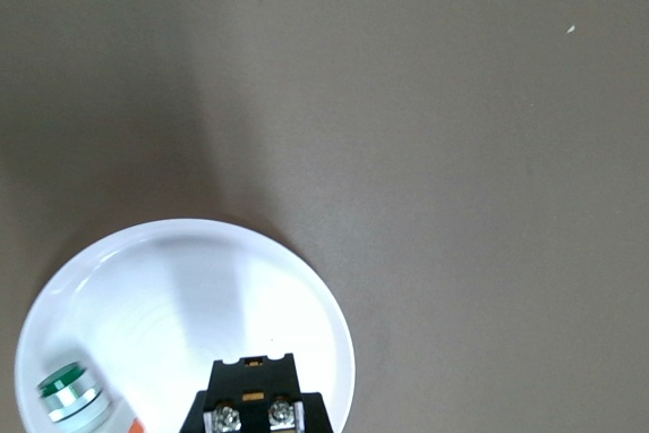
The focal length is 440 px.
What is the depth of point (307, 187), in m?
0.247
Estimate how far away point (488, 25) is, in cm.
24.0
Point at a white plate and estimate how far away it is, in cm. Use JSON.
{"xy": [164, 298], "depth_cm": 24.5}
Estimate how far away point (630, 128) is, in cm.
26.1
